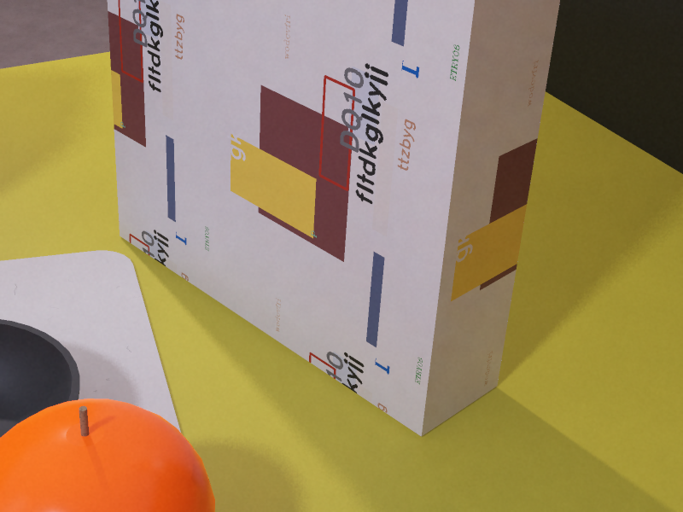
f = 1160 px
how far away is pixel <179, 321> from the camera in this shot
54.3 cm.
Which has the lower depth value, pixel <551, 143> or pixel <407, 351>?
Pixel <407, 351>.
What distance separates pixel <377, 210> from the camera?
45.2 cm.
